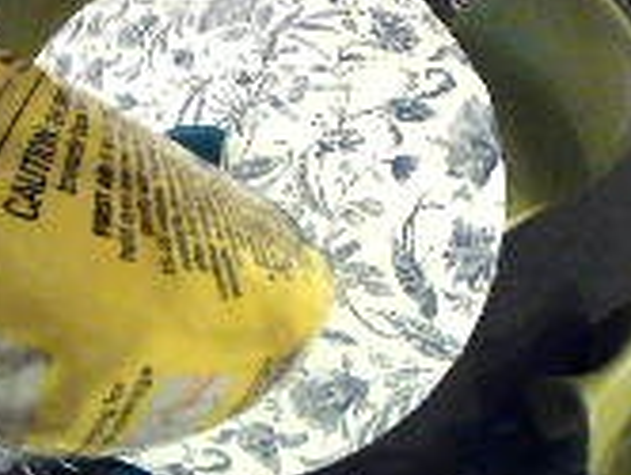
<question>Out of the spot at pixel (435, 5) and the spot at pixel (294, 169), which one is the farther away? Return JSON.</question>
<answer>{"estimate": "spot at pixel (435, 5)"}</answer>
<question>Give the depth of the spot at pixel (401, 89) relative to the camera. [centimeters] No need to be exact. Return JSON.</question>
<answer>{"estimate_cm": 33}</answer>
<question>From the camera's point of view, is the spot at pixel (427, 100) more than 20 centimeters away? Return JSON.</question>
<answer>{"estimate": true}</answer>
<question>Along the viewing direction, how far away is the spot at pixel (336, 442) (centimeters)? No need to be exact. Return JSON.</question>
<answer>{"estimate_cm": 31}</answer>
<question>the spot at pixel (477, 51) vs the spot at pixel (450, 343), which is further away
Return JSON.</question>
<answer>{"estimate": "spot at pixel (477, 51)"}</answer>
<question>What's the spatial distance between the spot at pixel (450, 343) and the spot at pixel (477, 51) (centimeters)? No need to be exact. Return JSON.</question>
<answer>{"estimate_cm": 58}</answer>
<question>In the actual world, the spot at pixel (336, 442) is how far from the spot at pixel (401, 89) (centimeters)? No need to be exact. Return JSON.</question>
<answer>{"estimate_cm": 44}</answer>
